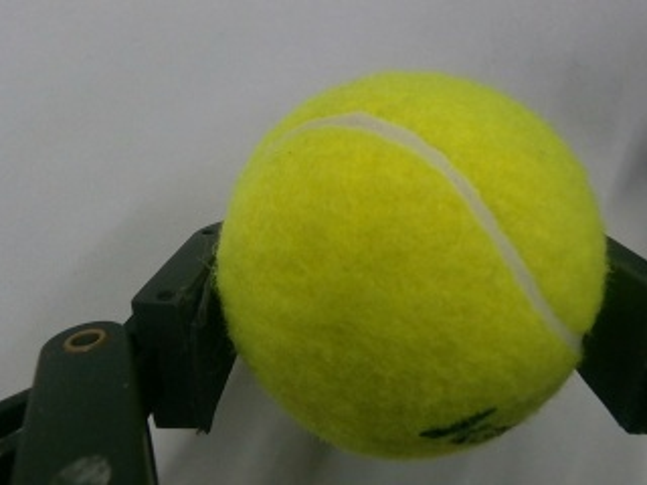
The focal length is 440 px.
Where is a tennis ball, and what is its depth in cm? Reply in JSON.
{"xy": [411, 265], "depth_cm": 4.5}
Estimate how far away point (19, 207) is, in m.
0.123
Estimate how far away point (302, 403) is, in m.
0.054
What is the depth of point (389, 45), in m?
0.174
